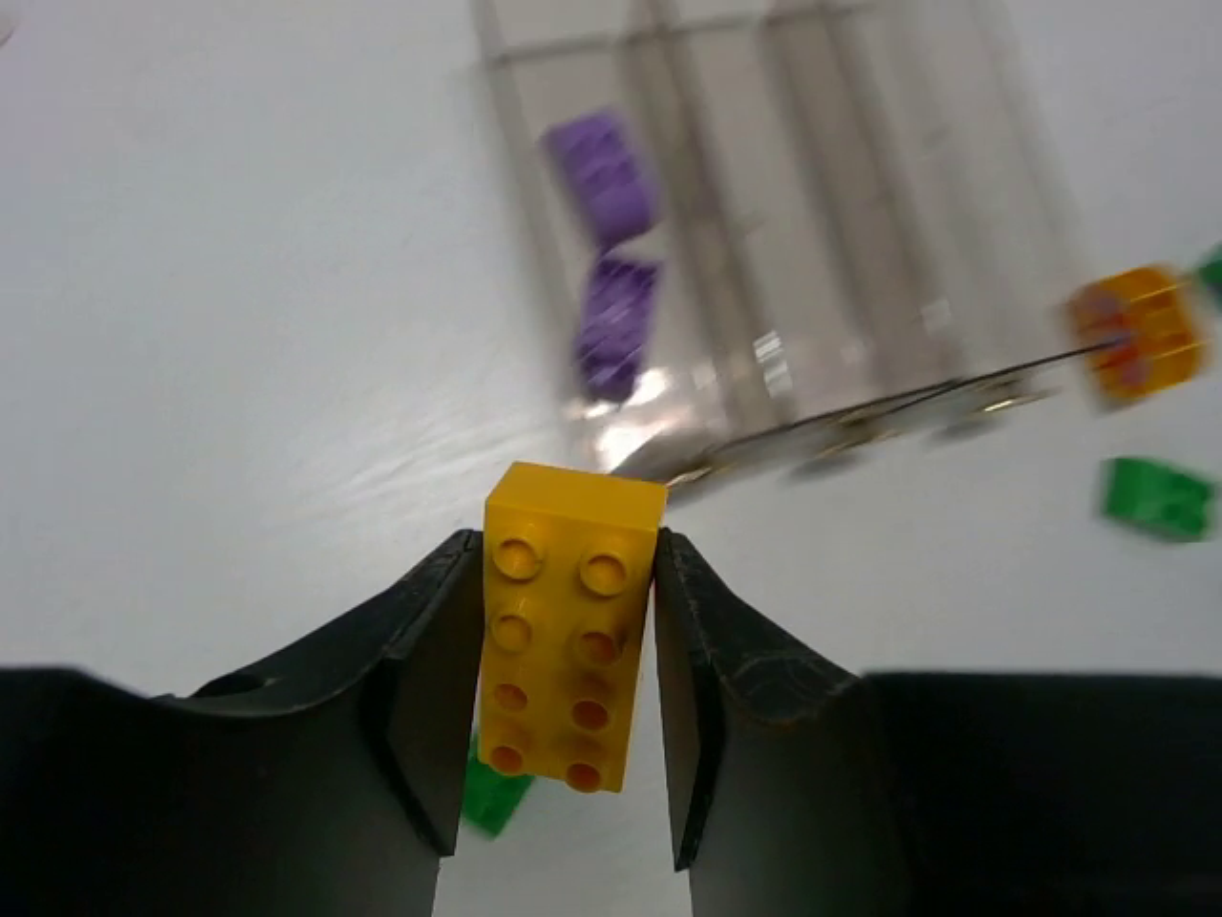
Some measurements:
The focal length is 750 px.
**is the purple lego seen at <613, 191> thinner than 3 inches across
Return JSON.**
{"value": true}

**what is distance of the purple lego seen at <613, 191> to the camera
Report lengths in inches. Round it. Return JSON.**
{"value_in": 14}

**How far does the yellow lego seen at <569, 535> lie from the point of view of this shot, in inches? Round it. Return JSON.**
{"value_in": 5}

